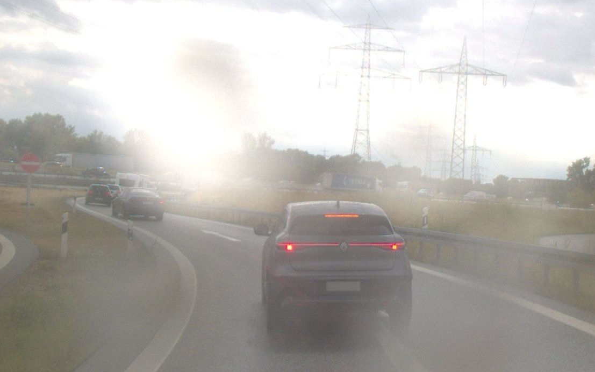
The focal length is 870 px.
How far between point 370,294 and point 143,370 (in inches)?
103

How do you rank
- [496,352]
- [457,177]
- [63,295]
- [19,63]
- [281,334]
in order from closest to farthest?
[496,352]
[281,334]
[63,295]
[457,177]
[19,63]

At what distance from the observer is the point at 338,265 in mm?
9487

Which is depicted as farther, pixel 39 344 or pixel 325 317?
pixel 325 317

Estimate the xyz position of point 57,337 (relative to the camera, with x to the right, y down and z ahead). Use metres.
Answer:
(-2.50, 1.52, 9.35)

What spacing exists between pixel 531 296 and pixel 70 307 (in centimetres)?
696

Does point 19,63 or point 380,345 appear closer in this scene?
point 380,345

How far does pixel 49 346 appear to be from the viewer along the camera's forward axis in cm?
900

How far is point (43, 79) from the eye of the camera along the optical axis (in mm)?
35226

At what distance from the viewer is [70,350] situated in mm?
9092

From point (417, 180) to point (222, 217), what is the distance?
26961 millimetres

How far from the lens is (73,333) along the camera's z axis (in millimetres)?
9794

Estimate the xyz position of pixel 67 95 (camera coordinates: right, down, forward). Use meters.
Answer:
(-9.05, -3.40, 35.53)

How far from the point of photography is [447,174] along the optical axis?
74.6 feet

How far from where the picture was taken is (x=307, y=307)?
9.46 metres

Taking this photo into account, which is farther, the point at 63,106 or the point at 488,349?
the point at 63,106

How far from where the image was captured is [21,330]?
30.3 feet

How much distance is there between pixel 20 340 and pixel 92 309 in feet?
11.5

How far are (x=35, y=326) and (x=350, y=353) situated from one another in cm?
365

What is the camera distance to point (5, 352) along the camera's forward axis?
8.53 m

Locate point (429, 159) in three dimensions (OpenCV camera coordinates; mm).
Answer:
(3528, -668, 22932)

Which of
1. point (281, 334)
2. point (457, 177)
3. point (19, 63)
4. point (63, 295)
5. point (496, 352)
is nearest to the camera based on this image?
point (496, 352)

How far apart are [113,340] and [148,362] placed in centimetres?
198
